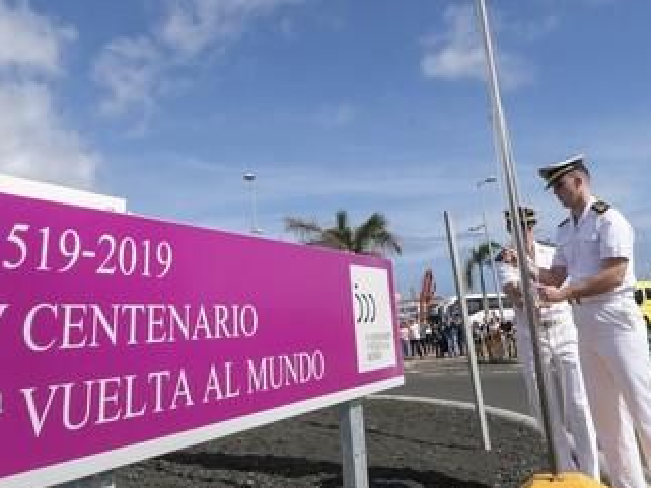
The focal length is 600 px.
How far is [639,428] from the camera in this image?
127 inches

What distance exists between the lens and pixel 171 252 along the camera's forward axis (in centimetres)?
198

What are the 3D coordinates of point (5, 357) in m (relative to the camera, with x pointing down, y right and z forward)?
(0.27, -0.76, 1.41)

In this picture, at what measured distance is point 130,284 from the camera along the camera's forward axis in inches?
70.4

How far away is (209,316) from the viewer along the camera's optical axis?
2.12m

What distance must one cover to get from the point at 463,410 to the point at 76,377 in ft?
26.3

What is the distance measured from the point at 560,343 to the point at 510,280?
0.53 metres

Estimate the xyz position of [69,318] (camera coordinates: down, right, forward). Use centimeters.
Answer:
(20, -68, 159)

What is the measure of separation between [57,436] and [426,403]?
8966 mm

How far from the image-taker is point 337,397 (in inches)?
117

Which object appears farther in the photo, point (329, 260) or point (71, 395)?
point (329, 260)

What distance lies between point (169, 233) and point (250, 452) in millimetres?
4871

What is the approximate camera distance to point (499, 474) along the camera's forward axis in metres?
4.90

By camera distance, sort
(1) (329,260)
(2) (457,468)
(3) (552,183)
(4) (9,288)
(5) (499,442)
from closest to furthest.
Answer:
(4) (9,288), (1) (329,260), (3) (552,183), (2) (457,468), (5) (499,442)

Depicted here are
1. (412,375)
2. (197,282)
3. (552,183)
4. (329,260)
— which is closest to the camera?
(197,282)

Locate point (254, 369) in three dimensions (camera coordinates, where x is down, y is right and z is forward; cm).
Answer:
(47, -28, 234)

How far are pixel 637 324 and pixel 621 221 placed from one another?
56cm

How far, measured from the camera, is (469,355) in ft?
20.9

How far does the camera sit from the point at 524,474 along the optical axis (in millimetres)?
4828

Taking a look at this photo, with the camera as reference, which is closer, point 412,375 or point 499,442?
point 499,442

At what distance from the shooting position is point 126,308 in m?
1.77

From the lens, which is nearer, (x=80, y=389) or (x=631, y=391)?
(x=80, y=389)

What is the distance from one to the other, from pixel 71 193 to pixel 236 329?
4057cm
